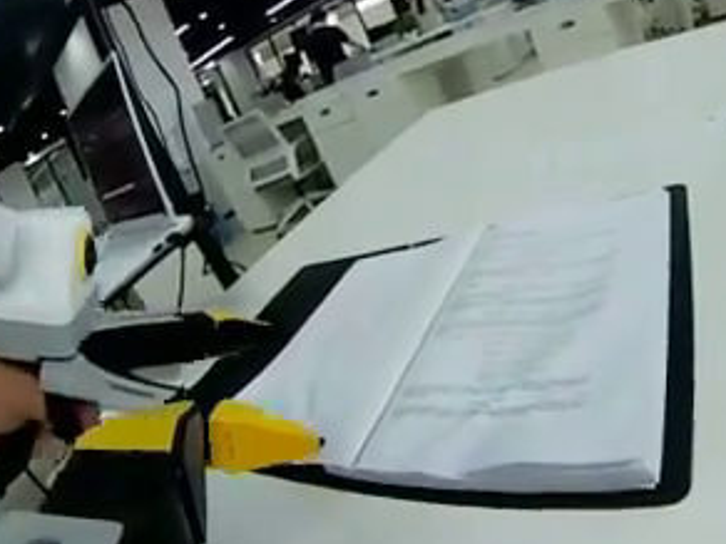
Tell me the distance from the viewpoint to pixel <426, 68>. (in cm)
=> Approximately 291.7 centimetres
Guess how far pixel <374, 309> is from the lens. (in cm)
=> Approximately 51.0 centimetres
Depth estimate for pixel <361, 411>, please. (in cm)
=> Approximately 37.1 centimetres
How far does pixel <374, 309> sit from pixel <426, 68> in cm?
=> Approximately 272.7 centimetres
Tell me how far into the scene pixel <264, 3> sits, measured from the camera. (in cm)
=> Approximately 541.3 centimetres
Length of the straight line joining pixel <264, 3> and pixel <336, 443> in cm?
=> Approximately 606.1 centimetres
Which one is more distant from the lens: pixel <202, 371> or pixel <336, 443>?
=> Pixel <202, 371>
